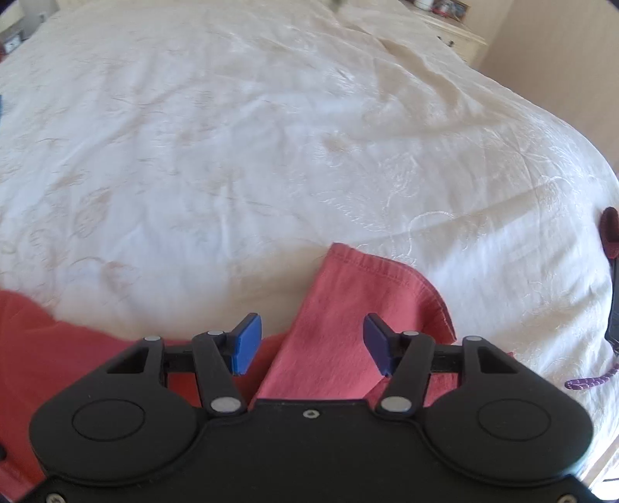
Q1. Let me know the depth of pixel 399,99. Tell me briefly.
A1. Maybe 35.7 centimetres.

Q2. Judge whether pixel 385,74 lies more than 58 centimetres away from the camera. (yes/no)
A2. No.

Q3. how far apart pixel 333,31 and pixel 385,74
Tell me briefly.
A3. Around 22.3 centimetres, point to point.

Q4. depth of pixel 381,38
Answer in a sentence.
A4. That's 49.8 centimetres.

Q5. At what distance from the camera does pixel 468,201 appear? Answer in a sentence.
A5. It's 26.2 centimetres away.

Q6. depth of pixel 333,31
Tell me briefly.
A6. Roughly 49.0 centimetres.

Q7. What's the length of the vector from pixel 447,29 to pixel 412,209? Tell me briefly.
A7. Roughly 152.0 centimetres in a straight line.

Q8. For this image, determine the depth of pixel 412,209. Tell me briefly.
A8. Around 26.5 centimetres.

